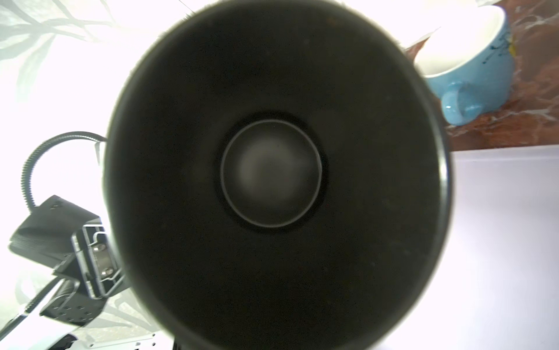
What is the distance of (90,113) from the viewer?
1.897 ft

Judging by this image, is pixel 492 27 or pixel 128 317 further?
pixel 128 317

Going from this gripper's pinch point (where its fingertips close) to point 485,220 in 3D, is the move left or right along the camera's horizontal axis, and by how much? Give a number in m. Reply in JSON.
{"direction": "right", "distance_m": 0.242}

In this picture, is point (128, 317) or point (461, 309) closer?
point (461, 309)

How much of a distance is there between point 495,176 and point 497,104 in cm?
9.3

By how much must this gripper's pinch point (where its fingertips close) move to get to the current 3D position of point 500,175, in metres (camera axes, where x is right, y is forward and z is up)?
(0.265, 0.132, 0.052)

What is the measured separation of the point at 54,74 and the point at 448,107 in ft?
2.89

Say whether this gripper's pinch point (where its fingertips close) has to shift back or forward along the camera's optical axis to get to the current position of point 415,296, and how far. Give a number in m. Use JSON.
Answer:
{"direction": "back", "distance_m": 0.037}

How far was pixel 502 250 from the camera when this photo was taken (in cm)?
20.2

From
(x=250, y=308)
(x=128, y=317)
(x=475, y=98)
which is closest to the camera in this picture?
(x=250, y=308)

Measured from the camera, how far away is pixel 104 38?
0.58 m

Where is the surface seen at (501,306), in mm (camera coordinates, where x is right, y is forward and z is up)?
(220, 188, -117)

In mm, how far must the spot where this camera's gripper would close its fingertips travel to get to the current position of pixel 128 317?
810

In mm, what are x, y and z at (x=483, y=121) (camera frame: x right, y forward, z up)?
(285, 264, 69)

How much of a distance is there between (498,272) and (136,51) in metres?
0.91

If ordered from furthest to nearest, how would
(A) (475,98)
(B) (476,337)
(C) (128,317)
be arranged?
(C) (128,317), (A) (475,98), (B) (476,337)

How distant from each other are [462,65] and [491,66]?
2.9 centimetres

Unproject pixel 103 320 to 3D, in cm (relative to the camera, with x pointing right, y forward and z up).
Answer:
(-52.2, 60.8, -41.9)

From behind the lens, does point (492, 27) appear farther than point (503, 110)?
No

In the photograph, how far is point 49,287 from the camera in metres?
0.24

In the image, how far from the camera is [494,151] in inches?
9.24

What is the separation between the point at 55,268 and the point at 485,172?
1.694ft

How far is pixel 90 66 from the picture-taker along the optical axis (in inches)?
22.61

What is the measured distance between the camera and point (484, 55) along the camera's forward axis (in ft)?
0.67

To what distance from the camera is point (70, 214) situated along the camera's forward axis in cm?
22.8

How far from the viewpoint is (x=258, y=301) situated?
2.95 inches

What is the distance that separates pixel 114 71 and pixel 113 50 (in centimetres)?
5.6
